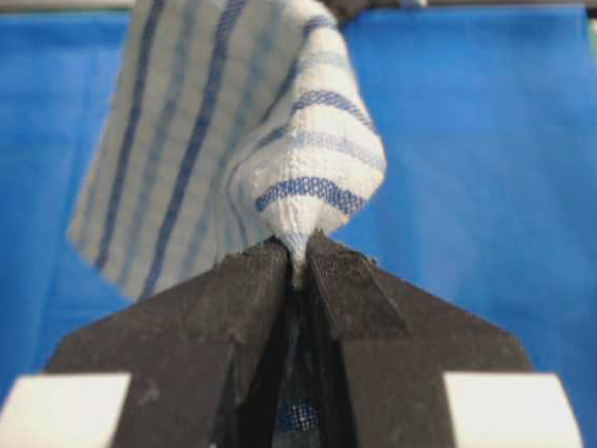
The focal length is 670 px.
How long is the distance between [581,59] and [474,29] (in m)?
0.114

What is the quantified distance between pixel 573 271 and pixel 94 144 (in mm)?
442

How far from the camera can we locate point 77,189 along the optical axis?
60.3cm

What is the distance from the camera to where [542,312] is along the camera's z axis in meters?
0.536

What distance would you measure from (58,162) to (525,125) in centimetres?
44.5

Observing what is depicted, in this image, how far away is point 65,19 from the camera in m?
0.707

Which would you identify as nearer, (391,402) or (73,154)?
(391,402)

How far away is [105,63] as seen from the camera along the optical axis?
0.694 meters

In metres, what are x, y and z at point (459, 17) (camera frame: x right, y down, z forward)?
(0.173, -0.221, 0.722)

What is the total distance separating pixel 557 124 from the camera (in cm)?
65.4

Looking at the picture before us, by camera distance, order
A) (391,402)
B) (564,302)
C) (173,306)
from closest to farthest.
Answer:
(391,402), (173,306), (564,302)

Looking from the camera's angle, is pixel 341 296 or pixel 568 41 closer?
pixel 341 296

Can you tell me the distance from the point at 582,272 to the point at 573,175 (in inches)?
4.19

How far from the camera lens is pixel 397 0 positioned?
28.92 inches

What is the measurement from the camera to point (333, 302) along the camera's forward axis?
0.353 ft

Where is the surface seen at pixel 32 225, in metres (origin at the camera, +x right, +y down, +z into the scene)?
(-0.230, 0.001, 0.579)

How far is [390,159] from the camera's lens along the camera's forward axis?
0.628m

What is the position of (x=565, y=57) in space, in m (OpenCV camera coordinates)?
(0.278, -0.173, 0.701)

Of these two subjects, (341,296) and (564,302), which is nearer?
(341,296)

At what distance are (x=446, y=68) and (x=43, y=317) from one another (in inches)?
17.96

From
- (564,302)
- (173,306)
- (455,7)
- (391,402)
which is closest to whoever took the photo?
(391,402)

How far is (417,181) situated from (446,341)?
0.535m

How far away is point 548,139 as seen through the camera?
64.4 centimetres
